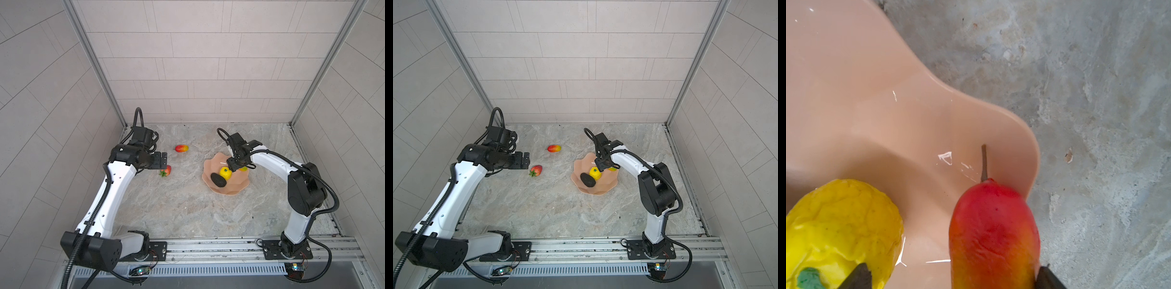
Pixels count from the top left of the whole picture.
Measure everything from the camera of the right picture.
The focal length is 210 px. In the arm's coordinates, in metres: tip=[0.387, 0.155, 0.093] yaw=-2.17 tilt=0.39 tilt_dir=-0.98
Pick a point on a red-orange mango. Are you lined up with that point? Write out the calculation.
Red-orange mango: pixel (992, 250)
Going straight down, the gripper lands at: (960, 275)
Error right in the picture ≈ 0.013 m
Error up in the picture ≈ 0.013 m
Picture right, in the arm's axes = (cos(yaw), sin(yaw)) = (cos(-2.17), sin(-2.17)) = (-0.564, -0.826)
Picture up, in the arm's axes = (-sin(yaw), cos(yaw)) = (0.826, -0.564)
Move = error right × picture right + error up × picture up = 0.013 × (-0.564, -0.826) + 0.013 × (0.826, -0.564) = (0.003, -0.018) m
Goal = tip + move = (0.387, 0.155) + (0.003, -0.018) = (0.390, 0.137) m
Distance to move = √(0.003² + (-0.018)²) = 0.018 m
Lined up (within 0.02 m)? 0.018 < 0.02, so yes
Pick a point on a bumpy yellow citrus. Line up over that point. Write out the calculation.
Bumpy yellow citrus: pixel (833, 233)
Going straight down, the gripper lands at: (960, 275)
Error right in the picture ≈ -0.059 m
Error up in the picture ≈ 0.013 m
Picture right, in the arm's axes = (cos(yaw), sin(yaw)) = (cos(-2.17), sin(-2.17)) = (-0.564, -0.826)
Picture up, in the arm's axes = (-sin(yaw), cos(yaw)) = (0.826, -0.564)
Move = error right × picture right + error up × picture up = -0.059 × (-0.564, -0.826) + 0.013 × (0.826, -0.564) = (0.044, 0.041) m
Goal = tip + move = (0.387, 0.155) + (0.044, 0.041) = (0.431, 0.196) m
Distance to move = √(0.044² + 0.041²) = 0.060 m
Lined up to begin with (within 0.02 m)? 0.060 ≥ 0.02, so no
